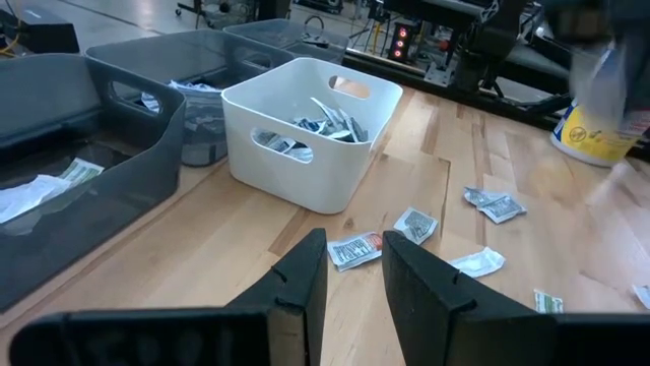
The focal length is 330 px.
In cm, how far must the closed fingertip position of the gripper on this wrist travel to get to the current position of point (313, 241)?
2.1

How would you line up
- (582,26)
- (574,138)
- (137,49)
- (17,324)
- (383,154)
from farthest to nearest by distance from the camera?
(574,138), (383,154), (137,49), (582,26), (17,324)

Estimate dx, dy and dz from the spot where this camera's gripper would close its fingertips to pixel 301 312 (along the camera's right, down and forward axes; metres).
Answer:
(-0.015, 0.004, -0.050)

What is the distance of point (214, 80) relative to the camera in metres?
0.493

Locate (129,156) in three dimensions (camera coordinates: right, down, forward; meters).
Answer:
(-0.200, -0.031, 0.328)

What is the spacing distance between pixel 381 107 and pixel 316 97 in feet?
0.297

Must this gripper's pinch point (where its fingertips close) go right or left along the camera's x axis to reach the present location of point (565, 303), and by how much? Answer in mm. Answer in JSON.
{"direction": "right", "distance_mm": 195}

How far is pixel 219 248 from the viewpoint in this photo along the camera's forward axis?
0.855ft

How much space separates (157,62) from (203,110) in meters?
0.091

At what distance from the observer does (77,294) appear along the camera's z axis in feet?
0.684

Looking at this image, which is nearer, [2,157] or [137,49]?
[2,157]

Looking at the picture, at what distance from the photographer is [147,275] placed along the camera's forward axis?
23.0 cm

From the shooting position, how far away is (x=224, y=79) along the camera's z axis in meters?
0.509

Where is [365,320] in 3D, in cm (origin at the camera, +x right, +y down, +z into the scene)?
(2.6, 9.3, 22.8)

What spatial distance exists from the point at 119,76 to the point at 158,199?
0.124 m

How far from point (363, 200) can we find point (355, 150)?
8.7 cm

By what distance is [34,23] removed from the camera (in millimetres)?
2122

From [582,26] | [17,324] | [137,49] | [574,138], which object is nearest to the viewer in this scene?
[17,324]

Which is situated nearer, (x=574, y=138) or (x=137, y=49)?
(x=137, y=49)

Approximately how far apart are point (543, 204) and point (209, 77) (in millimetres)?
487

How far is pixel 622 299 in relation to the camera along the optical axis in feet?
0.978

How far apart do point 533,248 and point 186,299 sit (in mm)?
327

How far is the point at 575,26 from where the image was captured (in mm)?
277

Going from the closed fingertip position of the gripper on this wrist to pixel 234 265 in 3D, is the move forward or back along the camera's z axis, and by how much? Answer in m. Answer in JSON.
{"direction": "forward", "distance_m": 0.141}

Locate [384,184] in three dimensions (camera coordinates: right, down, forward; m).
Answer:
(0.065, -0.003, 0.377)

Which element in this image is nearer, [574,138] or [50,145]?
[50,145]

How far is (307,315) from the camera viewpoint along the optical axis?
63 millimetres
